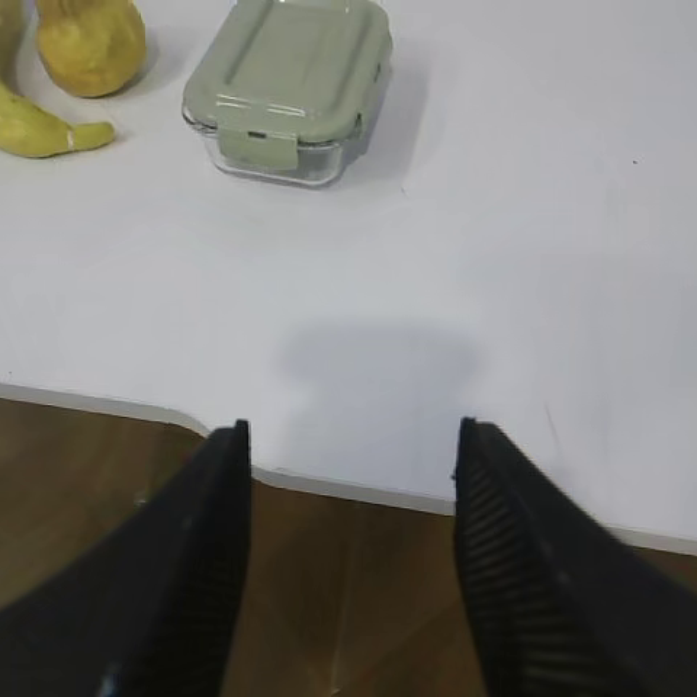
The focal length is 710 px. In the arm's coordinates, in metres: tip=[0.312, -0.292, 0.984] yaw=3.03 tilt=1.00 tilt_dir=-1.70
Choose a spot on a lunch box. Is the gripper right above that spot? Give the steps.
Lunch box: at (285, 90)
Spot straight below the gripper: (332, 650)
Offset right in the picture ≈ -0.026 m
Offset up in the picture ≈ 0.271 m
Picture right, in the arm's axes = (cos(yaw), sin(yaw)) = (cos(3.03), sin(3.03)) = (-0.994, 0.111)
Picture up, in the arm's axes = (-sin(yaw), cos(yaw)) = (-0.111, -0.994)
Move = offset right × picture right + offset up × picture up = -0.026 × (-0.994, 0.111) + 0.271 × (-0.111, -0.994) = (-0.004, -0.272) m
Target = tip + move = (0.312, -0.292) + (-0.004, -0.272) = (0.308, -0.564) m
Length of the move = √((-0.004)² + (-0.272)²) = 0.272 m
Lined up (within 0.02 m)? 0.272 ≥ 0.02, so no
